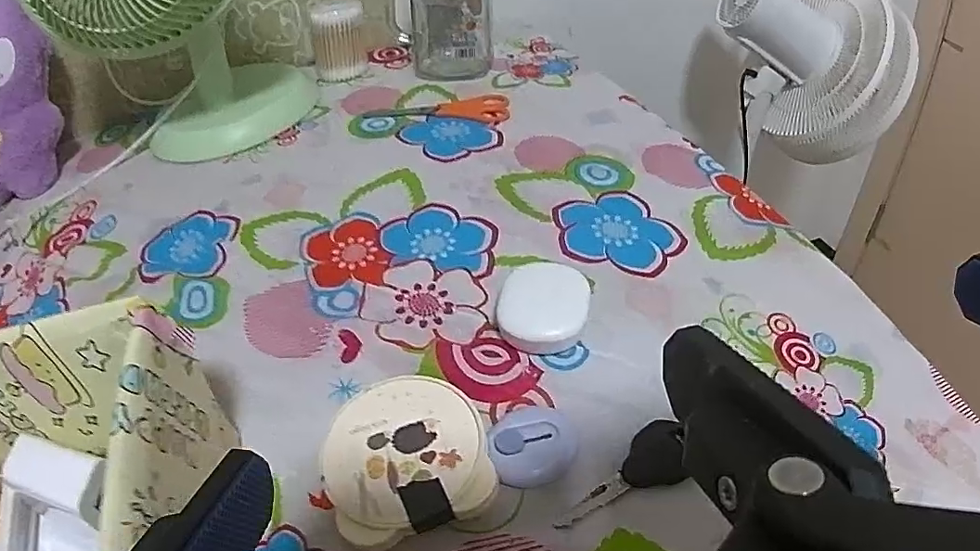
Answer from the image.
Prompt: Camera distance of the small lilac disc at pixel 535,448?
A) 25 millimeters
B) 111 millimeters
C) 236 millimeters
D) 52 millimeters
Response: C)

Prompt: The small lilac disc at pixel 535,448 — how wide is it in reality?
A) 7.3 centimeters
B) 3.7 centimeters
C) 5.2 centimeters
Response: B)

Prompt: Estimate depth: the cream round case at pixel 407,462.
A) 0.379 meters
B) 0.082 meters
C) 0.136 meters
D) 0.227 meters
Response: D)

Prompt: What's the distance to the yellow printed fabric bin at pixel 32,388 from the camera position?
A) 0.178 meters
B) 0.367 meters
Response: A)

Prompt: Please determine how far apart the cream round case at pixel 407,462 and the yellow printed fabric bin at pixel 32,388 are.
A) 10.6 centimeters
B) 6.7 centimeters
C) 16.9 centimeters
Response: C)

